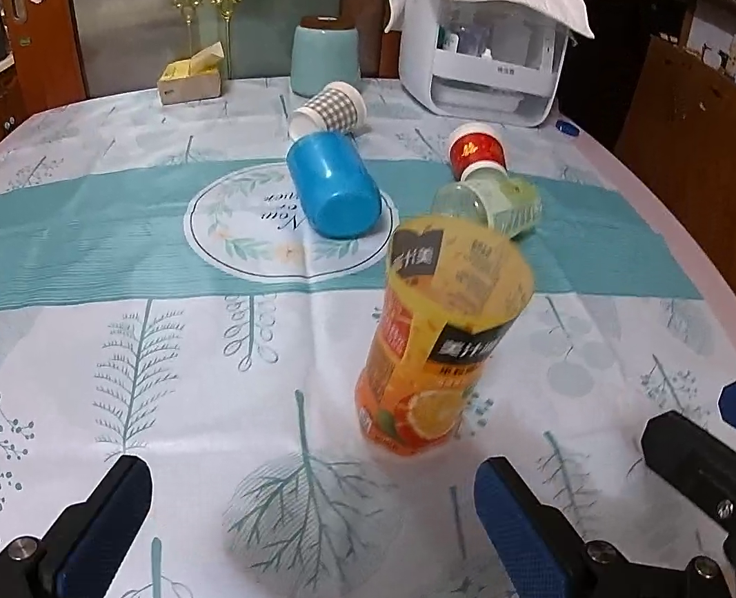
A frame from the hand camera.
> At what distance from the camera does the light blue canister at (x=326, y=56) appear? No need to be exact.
58 cm.
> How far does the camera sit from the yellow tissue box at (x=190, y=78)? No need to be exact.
58 cm.
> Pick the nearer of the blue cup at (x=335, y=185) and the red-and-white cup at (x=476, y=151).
The blue cup.
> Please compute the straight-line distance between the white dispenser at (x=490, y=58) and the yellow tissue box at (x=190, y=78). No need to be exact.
47 cm.
